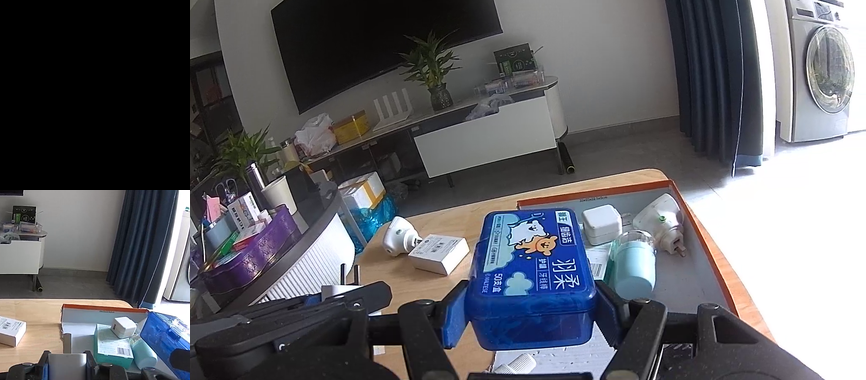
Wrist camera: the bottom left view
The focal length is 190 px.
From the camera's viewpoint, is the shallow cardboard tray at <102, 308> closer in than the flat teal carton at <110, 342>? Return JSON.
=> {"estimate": false}
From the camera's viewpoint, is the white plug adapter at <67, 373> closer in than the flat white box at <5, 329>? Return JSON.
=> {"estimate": true}
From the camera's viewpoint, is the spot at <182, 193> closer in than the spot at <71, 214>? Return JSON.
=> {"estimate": true}
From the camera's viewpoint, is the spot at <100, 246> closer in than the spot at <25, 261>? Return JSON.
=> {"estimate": false}
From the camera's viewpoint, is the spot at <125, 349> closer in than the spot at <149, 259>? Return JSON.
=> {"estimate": true}
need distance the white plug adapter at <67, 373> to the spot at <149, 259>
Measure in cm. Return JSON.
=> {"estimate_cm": 133.7}
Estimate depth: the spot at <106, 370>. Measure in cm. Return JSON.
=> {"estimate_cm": 9.8}
